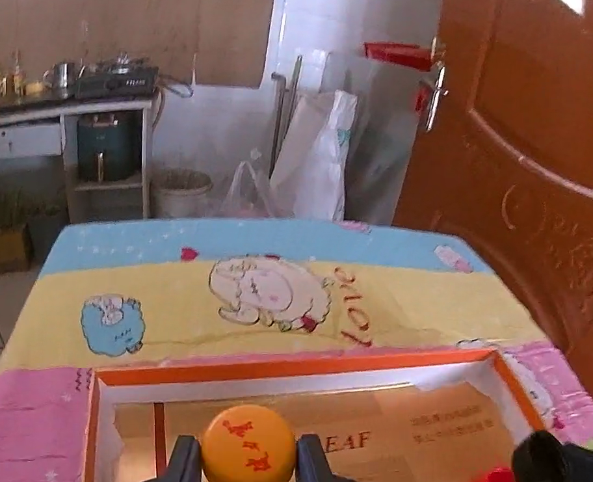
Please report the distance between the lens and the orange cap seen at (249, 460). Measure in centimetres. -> 9.9 centimetres
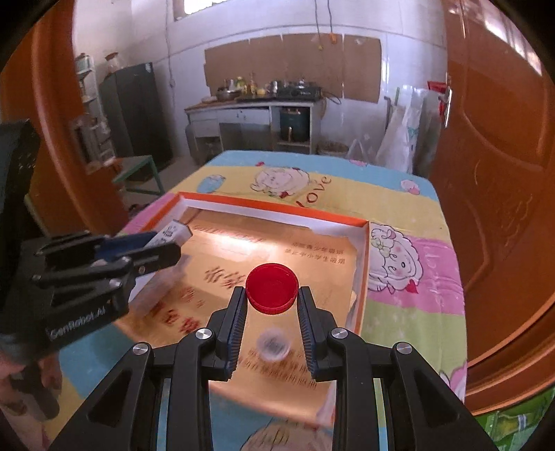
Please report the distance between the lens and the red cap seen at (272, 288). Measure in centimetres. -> 12.0 centimetres
